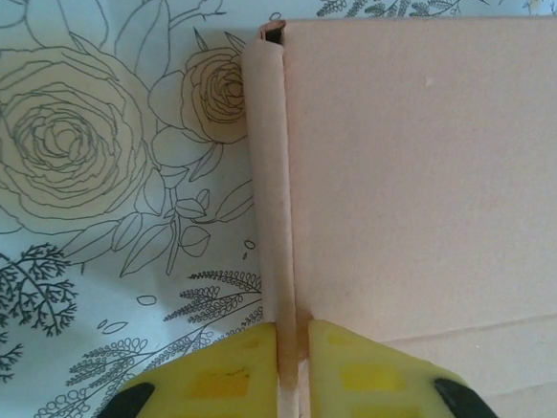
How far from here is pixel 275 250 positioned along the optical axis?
0.083m

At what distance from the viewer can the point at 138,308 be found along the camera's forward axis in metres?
0.103

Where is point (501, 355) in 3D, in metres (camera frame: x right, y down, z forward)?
(0.064, 0.042, 0.105)

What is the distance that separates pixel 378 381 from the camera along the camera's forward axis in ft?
0.231

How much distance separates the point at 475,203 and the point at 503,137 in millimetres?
17

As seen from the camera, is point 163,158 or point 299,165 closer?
point 299,165

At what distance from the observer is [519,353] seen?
0.106m

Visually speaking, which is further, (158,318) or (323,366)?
(158,318)

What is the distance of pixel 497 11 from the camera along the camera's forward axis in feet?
0.593

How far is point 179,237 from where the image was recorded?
0.346ft

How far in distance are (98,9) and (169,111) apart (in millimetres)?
27

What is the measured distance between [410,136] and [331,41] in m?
0.027

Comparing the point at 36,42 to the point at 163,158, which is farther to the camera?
the point at 163,158

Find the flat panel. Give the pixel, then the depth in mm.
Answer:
[436,165], 85 mm

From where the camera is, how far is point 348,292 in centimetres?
8.8

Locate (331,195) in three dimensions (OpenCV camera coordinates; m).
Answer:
(0.012, -0.003, 0.081)

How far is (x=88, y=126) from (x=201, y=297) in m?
0.058

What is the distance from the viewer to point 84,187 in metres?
0.088
